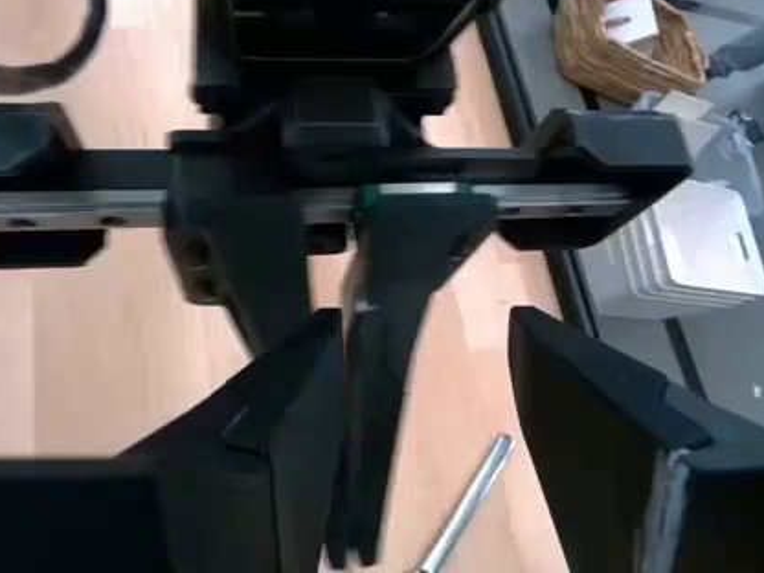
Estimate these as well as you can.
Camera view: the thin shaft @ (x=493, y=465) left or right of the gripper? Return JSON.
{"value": "right"}

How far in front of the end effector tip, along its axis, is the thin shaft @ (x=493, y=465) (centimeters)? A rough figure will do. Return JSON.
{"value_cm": 24}

